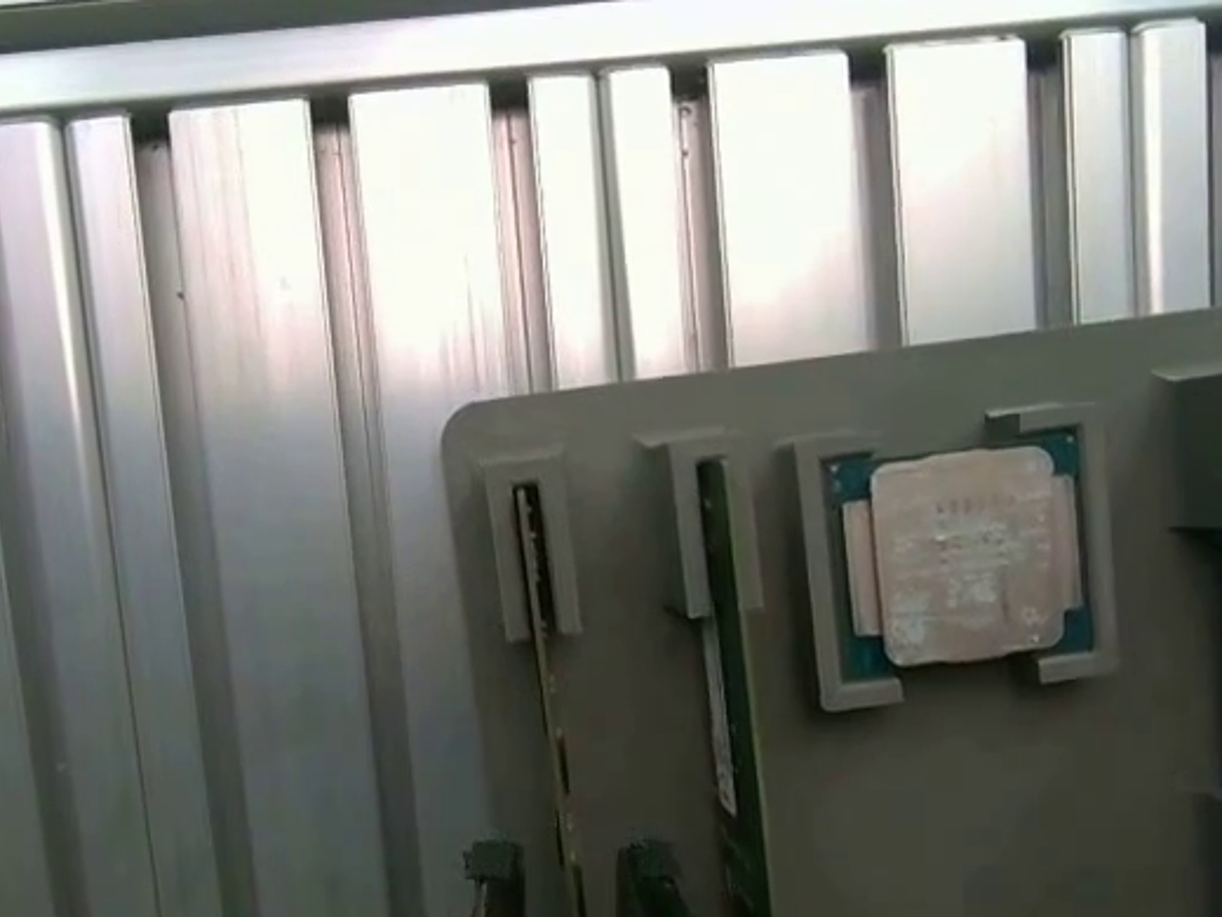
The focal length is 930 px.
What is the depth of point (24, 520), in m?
0.21
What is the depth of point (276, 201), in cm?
20.4
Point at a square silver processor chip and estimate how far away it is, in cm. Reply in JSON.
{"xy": [974, 553], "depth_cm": 18.8}
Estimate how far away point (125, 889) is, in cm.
21.5
